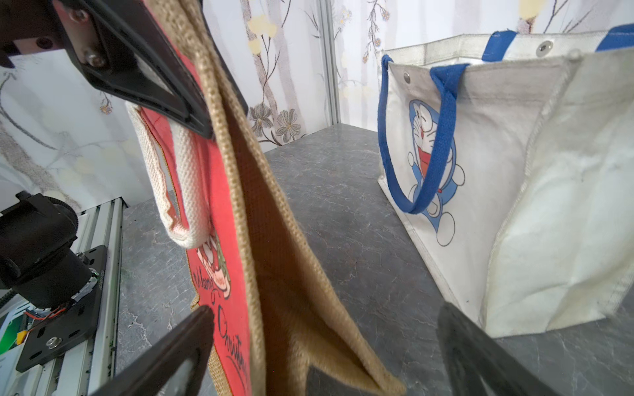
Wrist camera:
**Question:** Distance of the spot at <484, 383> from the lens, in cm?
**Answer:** 7.3 centimetres

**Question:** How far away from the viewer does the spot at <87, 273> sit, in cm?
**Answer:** 35.0 centimetres

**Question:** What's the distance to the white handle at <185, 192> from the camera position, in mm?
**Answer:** 130 millimetres

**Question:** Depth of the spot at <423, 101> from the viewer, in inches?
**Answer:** 9.7 inches

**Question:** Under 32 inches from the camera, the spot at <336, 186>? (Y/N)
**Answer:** Y

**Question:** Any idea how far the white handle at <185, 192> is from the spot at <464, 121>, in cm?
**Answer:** 22.8 centimetres

